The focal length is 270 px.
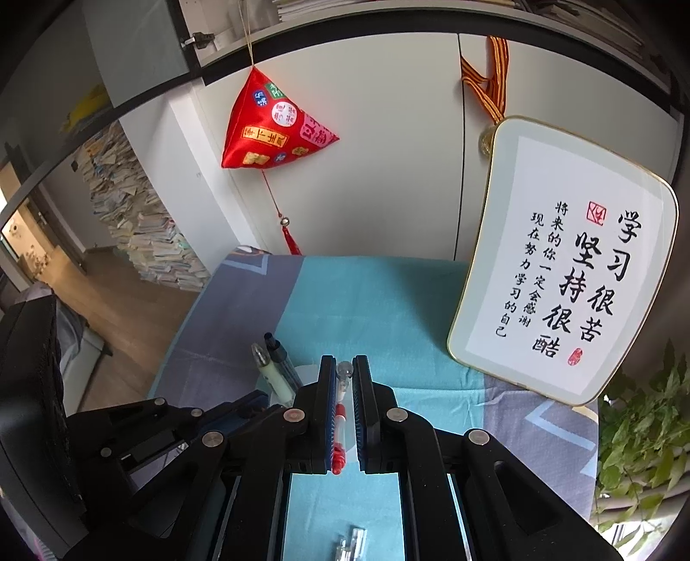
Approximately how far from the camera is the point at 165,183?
1.799 feet

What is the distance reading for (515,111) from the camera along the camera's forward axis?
289mm

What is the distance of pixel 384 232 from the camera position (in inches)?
23.37

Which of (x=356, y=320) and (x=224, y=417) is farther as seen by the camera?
(x=356, y=320)

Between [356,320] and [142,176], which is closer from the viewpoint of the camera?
[356,320]

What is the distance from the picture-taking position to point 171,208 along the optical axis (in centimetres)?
62.2

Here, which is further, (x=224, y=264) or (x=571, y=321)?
(x=224, y=264)

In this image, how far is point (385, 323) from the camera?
311 millimetres

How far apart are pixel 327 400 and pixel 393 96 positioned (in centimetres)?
45.6

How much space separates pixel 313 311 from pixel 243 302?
116 millimetres

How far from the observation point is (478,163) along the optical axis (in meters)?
0.394

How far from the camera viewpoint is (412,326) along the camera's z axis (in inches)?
11.87

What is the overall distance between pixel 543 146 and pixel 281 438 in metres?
0.241

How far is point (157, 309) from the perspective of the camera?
3.973ft

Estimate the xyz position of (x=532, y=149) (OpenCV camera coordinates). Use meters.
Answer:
(0.146, -0.112, 0.143)

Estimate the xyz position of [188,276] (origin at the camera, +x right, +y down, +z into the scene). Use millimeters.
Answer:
(-739, -89, 1114)

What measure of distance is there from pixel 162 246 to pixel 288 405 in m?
1.155

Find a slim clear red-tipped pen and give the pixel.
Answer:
[341, 425]
